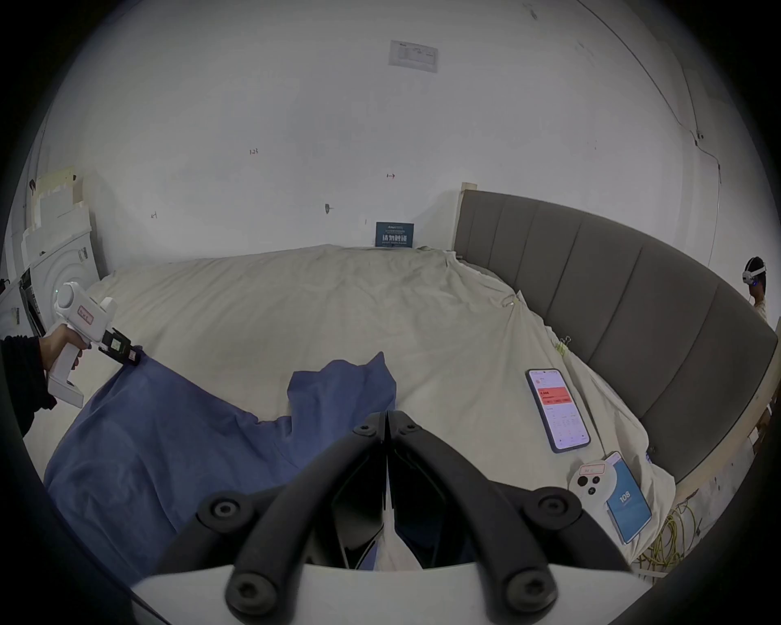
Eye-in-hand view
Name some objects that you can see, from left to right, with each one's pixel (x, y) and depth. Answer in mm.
blue card: [388, 234], 1028 mm
smartphone: [566, 430], 254 mm

